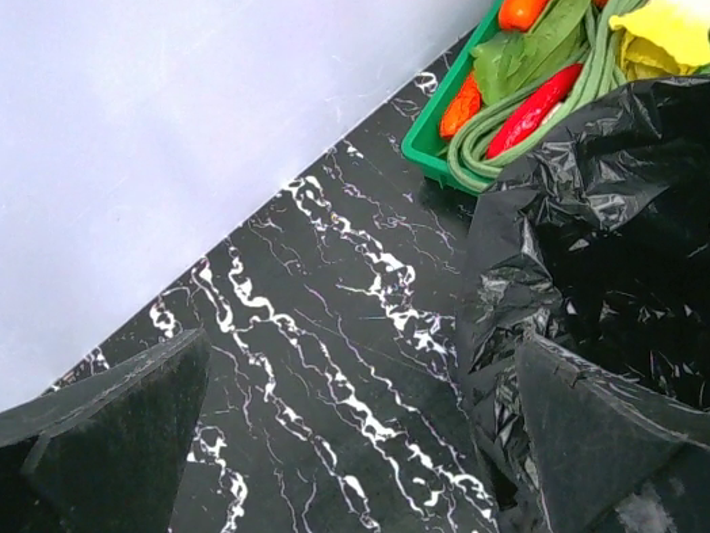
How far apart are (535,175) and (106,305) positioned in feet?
1.779

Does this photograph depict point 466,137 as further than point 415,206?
No

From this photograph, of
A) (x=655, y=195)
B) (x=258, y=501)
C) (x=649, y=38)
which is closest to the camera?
(x=655, y=195)

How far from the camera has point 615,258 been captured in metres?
0.313

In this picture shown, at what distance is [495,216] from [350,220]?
0.384 m

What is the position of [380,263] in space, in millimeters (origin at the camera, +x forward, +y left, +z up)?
(606, -29, 3)

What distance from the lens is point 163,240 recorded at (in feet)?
2.039

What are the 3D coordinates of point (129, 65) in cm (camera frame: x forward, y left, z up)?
(46.0, 19.6, 17.4)

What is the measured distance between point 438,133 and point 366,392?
0.303 m

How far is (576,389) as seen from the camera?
0.345 ft

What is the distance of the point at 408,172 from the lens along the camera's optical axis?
2.109 ft

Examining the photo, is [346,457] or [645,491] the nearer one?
[645,491]

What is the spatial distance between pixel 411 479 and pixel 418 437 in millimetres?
40

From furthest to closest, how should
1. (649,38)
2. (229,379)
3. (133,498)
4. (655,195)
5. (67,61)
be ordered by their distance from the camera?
(229,379) → (649,38) → (67,61) → (655,195) → (133,498)

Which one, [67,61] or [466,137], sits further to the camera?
[466,137]

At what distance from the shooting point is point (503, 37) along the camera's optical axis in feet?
1.992

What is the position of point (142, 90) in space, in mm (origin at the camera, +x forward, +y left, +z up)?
(483, 193, 160)

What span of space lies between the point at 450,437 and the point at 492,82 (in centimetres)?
38.6

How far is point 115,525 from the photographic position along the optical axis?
0.096 meters

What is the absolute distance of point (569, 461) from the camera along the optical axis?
10.8cm

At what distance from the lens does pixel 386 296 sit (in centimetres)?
58.8

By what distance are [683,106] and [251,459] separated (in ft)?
1.622

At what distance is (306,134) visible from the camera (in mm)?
649
